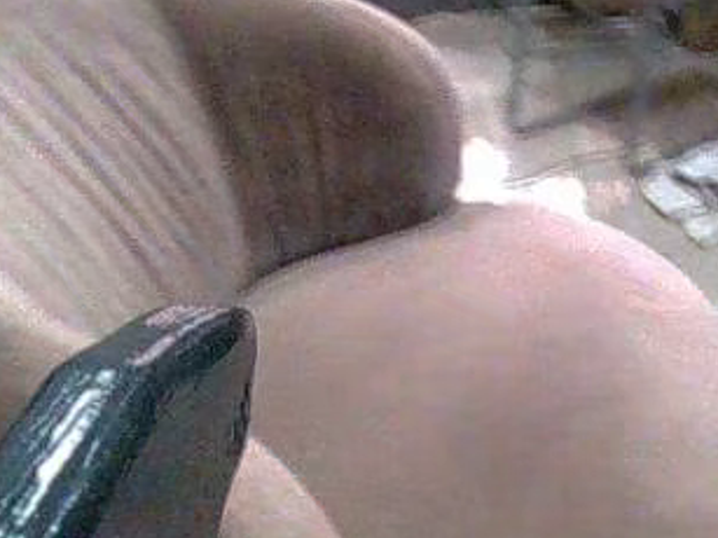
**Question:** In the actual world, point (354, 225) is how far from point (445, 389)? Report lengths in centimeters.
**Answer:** approx 31.5 cm

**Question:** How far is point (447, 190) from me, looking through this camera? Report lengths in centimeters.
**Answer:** About 104.3 cm from the camera.

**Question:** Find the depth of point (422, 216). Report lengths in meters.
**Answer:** Looks like 1.030 m.

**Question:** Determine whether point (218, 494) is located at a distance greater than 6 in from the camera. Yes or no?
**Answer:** No.

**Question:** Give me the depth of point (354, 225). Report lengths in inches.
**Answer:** Close to 39.8 in.

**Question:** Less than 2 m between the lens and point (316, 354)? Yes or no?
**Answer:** Yes.

